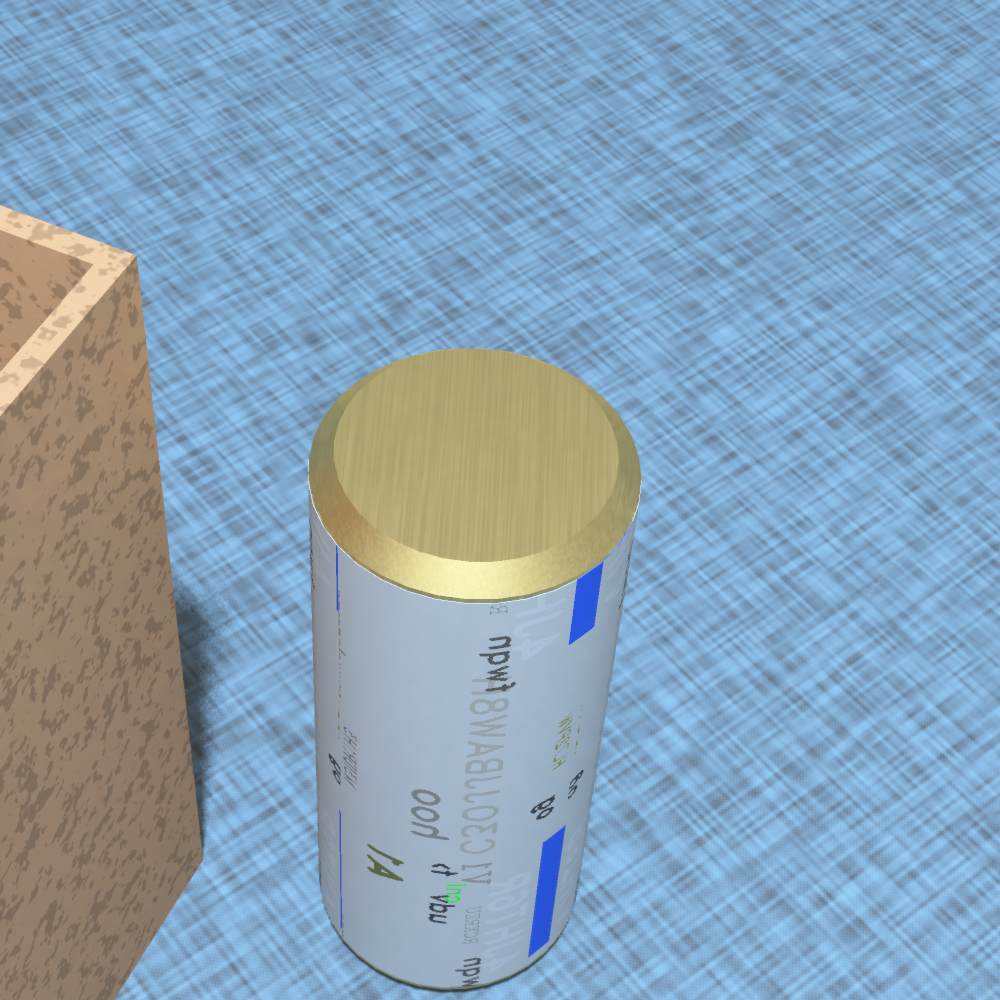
Q1. Need depth of the spot at pixel <512, 338> from the camera. Report lengths in m. Just the number.
A1. 0.534

Q2. how far the can at pixel <463, 654> from the spot at pixel <304, 732>
Report lengths in m. Just the number.
A2. 0.135

Q3. Say whether the can at pixel <463, 654> is located less than 0.25 meters from the camera that shot this. Reply YES or NO.
A3. NO.

Q4. between the spot at pixel <293, 281> and the spot at pixel <62, 361> which is further from camera
A4. spot at pixel <293, 281>

